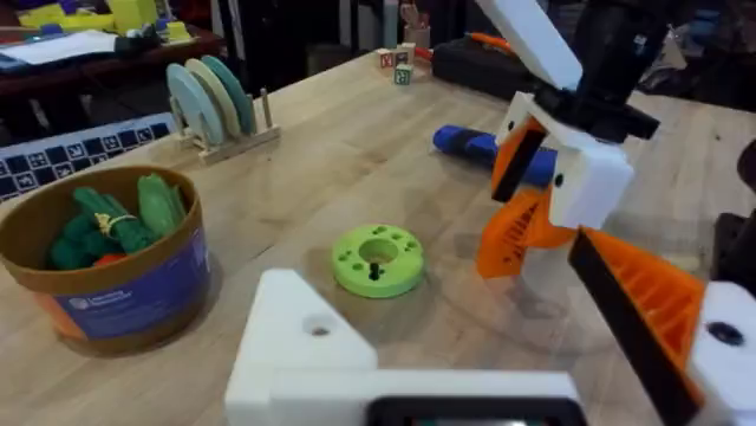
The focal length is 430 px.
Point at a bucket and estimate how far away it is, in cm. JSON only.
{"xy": [122, 303], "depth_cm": 30.0}
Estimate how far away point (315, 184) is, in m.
0.544
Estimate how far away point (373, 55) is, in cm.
98.9
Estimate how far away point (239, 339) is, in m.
0.351
